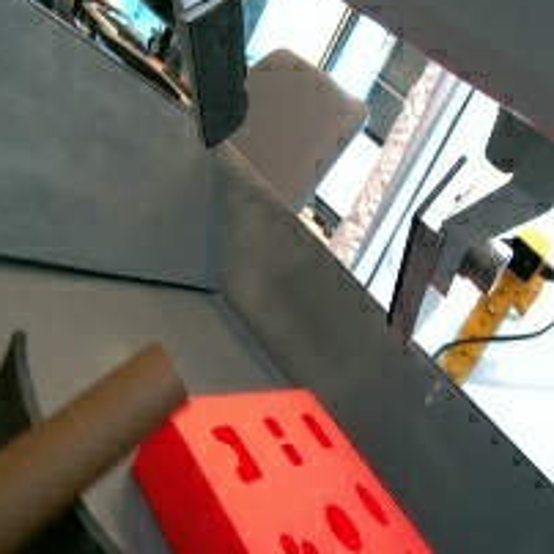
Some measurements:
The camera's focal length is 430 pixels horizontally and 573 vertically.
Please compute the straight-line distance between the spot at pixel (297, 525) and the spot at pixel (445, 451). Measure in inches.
11.6 inches

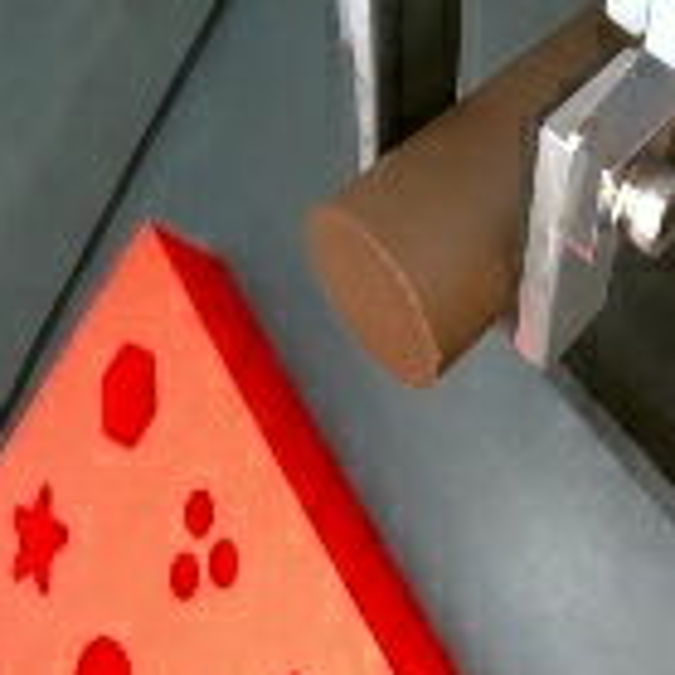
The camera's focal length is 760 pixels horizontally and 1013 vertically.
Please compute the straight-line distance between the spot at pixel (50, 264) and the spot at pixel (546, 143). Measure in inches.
14.6 inches

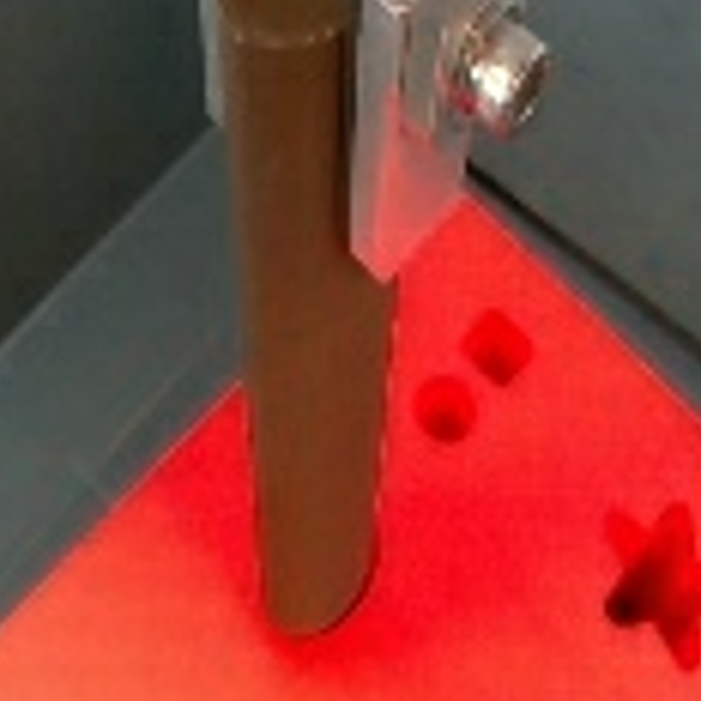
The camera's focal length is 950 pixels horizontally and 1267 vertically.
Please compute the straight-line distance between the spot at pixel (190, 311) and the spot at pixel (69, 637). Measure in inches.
5.0 inches

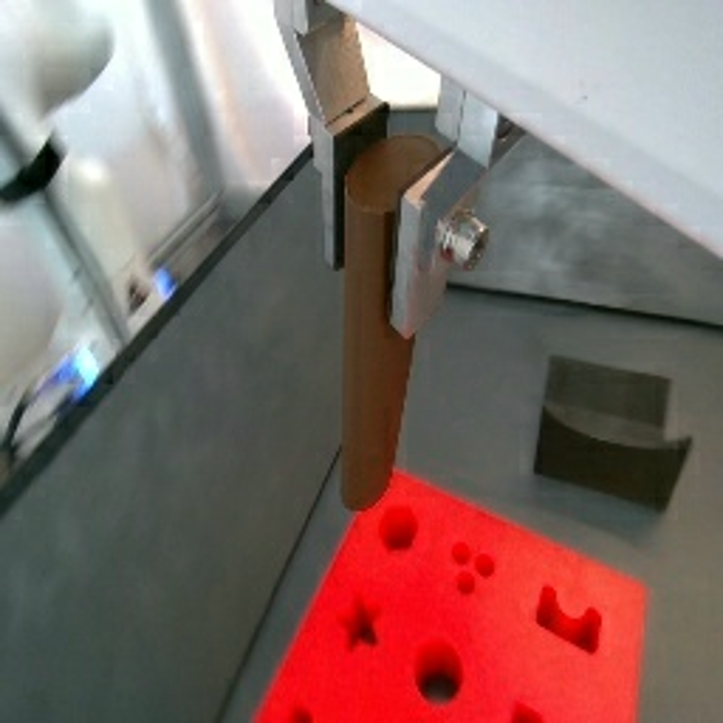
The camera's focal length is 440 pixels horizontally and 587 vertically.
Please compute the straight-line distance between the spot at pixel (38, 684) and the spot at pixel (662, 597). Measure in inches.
19.4 inches

